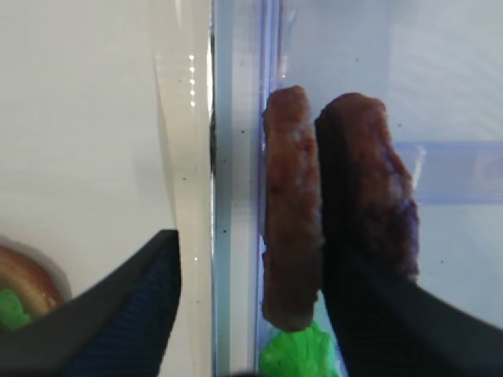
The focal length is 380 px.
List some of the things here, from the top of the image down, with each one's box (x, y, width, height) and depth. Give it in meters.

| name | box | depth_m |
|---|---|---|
| clear plastic container | [261, 0, 242, 327] | 0.186 |
| brown sausage | [262, 86, 62, 245] | 0.103 |
| brown sausage | [315, 93, 104, 187] | 0.107 |
| green lettuce | [0, 289, 32, 44] | 0.183 |
| green lettuce | [259, 322, 79, 55] | 0.203 |

